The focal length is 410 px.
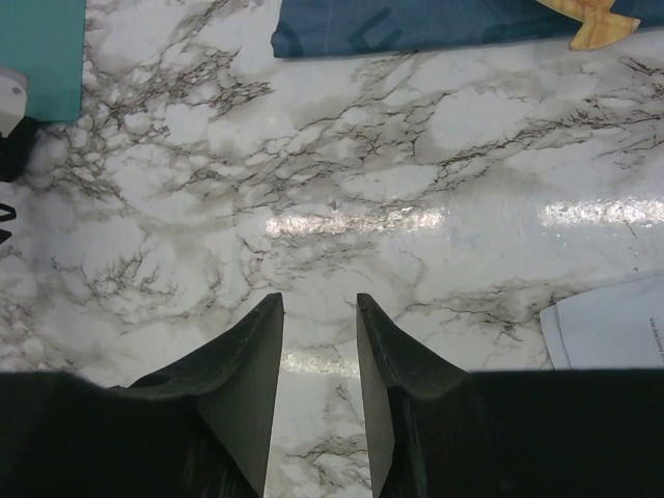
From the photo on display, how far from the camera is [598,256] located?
0.256m

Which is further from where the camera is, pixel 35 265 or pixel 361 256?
pixel 35 265

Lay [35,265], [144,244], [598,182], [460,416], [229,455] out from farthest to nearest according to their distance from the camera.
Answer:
[35,265], [144,244], [598,182], [229,455], [460,416]

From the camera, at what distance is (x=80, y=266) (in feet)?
1.499

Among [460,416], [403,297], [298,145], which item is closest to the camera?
[460,416]

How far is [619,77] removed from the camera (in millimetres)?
251

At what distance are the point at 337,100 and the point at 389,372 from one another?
0.290 meters

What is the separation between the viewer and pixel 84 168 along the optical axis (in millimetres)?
455

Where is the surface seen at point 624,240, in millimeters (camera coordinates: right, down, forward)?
(180, -7, 250)

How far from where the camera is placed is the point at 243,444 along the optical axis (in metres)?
0.086

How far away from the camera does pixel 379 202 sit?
1.034ft

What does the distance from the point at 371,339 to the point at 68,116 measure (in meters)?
0.512

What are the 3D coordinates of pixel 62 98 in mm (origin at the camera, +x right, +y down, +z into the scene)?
(-316, -178, 467)

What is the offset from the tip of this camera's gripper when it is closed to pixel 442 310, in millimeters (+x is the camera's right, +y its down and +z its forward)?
(84, 23, 146)

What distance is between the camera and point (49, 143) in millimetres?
481

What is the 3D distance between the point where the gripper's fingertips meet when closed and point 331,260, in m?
0.182

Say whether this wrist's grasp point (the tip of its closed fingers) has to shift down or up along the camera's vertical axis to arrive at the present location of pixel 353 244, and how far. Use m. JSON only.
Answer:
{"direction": "up", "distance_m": 0.025}

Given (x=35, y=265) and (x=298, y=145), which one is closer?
(x=298, y=145)

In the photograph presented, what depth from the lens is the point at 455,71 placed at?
0.292 metres

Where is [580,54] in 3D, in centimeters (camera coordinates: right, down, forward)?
(15.9, -12.7, 26.0)

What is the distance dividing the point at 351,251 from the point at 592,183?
0.563ft

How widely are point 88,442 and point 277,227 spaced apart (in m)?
0.316

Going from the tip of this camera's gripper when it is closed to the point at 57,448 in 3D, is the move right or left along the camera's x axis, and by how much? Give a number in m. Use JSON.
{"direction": "left", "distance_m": 0.018}

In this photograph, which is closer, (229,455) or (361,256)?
(229,455)

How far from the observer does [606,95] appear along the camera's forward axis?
0.834 feet

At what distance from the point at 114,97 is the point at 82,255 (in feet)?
0.588
